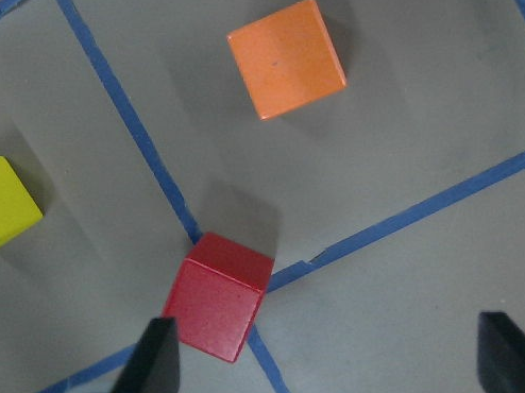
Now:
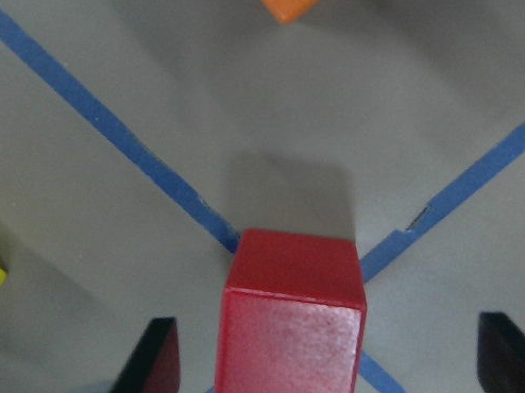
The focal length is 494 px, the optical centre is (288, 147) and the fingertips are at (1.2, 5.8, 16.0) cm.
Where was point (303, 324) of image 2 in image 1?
[224, 292]
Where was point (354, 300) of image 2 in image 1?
[258, 287]
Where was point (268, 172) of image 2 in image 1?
[232, 199]
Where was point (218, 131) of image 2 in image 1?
[209, 165]
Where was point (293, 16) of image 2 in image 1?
[269, 118]
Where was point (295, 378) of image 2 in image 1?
[210, 325]
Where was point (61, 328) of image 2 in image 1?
[65, 263]
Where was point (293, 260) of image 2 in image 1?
[231, 256]
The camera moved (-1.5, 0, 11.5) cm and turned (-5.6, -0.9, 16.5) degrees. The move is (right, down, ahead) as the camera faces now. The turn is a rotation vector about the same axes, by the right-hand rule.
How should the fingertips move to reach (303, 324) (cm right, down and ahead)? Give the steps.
Same point in image 1: (224, 292)
Lens distortion: small
Without the rotation = (224, 292) rotated by (5.6, 0.9, -16.5) degrees = (269, 252)
Disparity in y = 252 - 324 = -72 px
Pixels from centre = 252 - 147 = 105 px
Depth = (focal length * move down - pixels from centre * move ahead) / disparity = (494 * 0 - 105 * 11.5) / (-72) = (0 - 1207.5) / (-72) = -1207.5 / (-72) = 16.8 cm
Right of the camera = (x - centre x) * depth / focal length = (303 - 288) * 16.8 / 494 = 0.5 cm
Down from the camera = (y - centre y) * depth / focal length = (324 - 147) * 16.8 / 494 = 6.0 cm
From the fingertips = (right, down, depth) - fingertips = (0.5, 6.0, 16.8) - (1.2, 5.8, 16.0) = (-0.7, 0.2, 0.8) cm
Between the fingers? maybe
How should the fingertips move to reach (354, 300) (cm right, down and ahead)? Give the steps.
Same point in image 1: (258, 287)
Lens distortion: small
Without the rotation = (258, 287) rotated by (5.6, 0.9, -16.5) degrees = (300, 238)
Disparity in y = 238 - 300 = -62 px
Pixels from centre = 238 - 147 = 91 px
Depth = (focal length * move down - pixels from centre * move ahead) / disparity = (494 * 0 - 91 * 11.5) / (-62) = (0 - 1046.5) / (-62) = -1046.5 / (-62) = 16.9 cm
Right of the camera = (x - centre x) * depth / focal length = (354 - 288) * 16.9 / 494 = 2.3 cm
Down from the camera = (y - centre y) * depth / focal length = (300 - 147) * 16.9 / 494 = 5.2 cm
From the fingertips = (right, down, depth) - fingertips = (2.3, 5.2, 16.9) - (1.2, 5.8, 16.0) = (1.1, -0.6, 0.9) cm
Between the fingers? maybe
